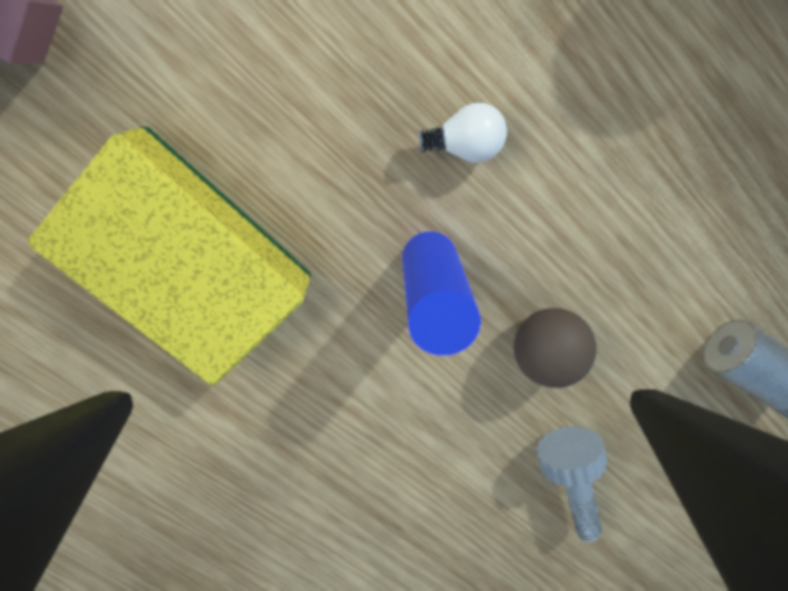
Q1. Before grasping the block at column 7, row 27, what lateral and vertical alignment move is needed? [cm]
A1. left 15.4 cm, up 7.1 cm

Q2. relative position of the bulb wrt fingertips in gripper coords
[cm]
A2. right 3.9 cm, up 2.8 cm, forward 17.4 cm

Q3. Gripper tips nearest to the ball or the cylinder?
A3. the cylinder

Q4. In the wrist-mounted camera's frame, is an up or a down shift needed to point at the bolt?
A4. down

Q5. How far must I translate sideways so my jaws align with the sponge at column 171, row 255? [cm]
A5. left 9.9 cm

